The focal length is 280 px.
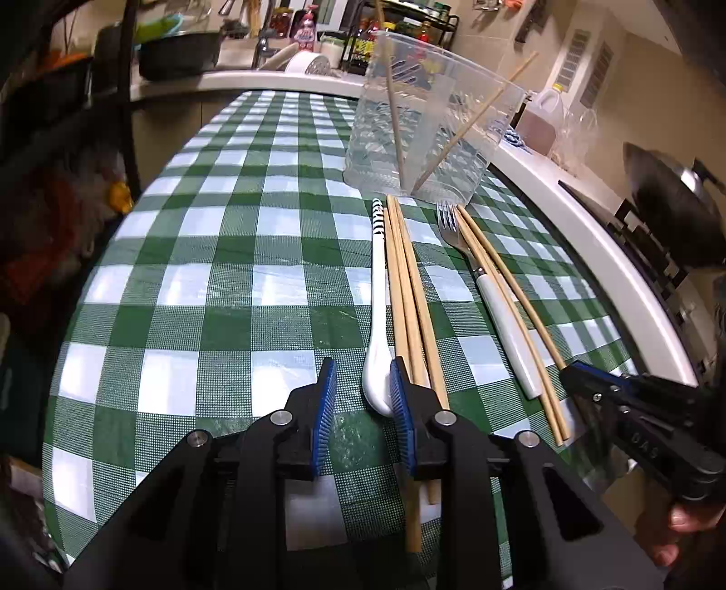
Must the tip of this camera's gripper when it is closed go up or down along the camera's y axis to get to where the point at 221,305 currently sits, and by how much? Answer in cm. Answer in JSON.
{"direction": "up", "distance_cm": 2.9}

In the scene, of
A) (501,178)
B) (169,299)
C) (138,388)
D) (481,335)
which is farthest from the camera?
(501,178)

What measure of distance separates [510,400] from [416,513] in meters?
0.087

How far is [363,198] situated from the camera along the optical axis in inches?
9.63

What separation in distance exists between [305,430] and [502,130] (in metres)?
0.296

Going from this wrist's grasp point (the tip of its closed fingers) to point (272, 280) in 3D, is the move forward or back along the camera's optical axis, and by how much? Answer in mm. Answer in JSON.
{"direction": "forward", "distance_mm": 27}

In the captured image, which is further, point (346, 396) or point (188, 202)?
point (188, 202)

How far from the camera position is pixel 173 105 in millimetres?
452

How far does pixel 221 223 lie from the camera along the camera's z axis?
0.178 m

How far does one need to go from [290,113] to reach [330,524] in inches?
21.02

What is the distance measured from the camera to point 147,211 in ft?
0.547

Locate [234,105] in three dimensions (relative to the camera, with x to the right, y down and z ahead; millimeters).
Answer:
(-246, -360, 399)

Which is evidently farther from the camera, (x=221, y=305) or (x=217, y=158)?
(x=217, y=158)

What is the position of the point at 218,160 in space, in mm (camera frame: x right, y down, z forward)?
(-151, -140, 239)

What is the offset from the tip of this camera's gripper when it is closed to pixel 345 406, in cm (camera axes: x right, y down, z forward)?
(-0.8, 1.6, -1.0)

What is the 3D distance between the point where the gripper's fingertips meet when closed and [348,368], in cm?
0.8

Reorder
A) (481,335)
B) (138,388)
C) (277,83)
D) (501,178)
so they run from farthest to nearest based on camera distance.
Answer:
(277,83), (501,178), (481,335), (138,388)

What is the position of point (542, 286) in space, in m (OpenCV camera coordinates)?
(0.174, -0.009, 0.233)

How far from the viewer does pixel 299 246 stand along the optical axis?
0.595ft

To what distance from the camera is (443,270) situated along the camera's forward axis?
202mm

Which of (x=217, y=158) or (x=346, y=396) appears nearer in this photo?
(x=346, y=396)

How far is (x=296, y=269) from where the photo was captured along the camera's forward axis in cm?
16.7

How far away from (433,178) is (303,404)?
24.6 cm

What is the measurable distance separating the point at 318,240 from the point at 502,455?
6.57 inches

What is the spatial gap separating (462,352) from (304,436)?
0.111 meters

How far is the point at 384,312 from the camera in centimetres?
15.9

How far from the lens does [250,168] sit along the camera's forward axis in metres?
0.240
